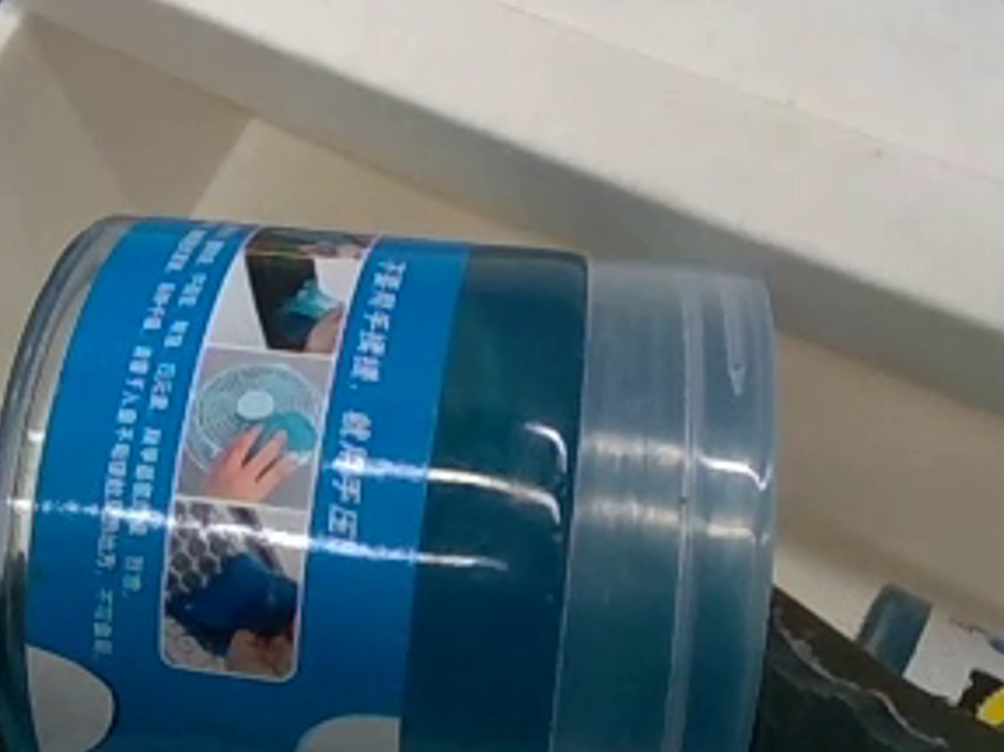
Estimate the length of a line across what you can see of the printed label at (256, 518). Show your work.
Actual size ≈ 3.3 cm
Edge pixels: (39, 491), (418, 539)
Size in pixels = √((418 - 39)² + (539 - 491)²) = 382 px
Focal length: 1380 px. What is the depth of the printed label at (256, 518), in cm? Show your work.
Depth = focal length · actual size / size in pixels = 1380 · 3.3 / 382 = 11.9 cm
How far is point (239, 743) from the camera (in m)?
0.12
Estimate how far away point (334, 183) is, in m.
0.26
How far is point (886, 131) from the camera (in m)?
0.15
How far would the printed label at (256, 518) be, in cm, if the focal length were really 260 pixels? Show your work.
Depth = focal length · actual size / size in pixels = 260 · 3.3 / 382 = 2.2 cm
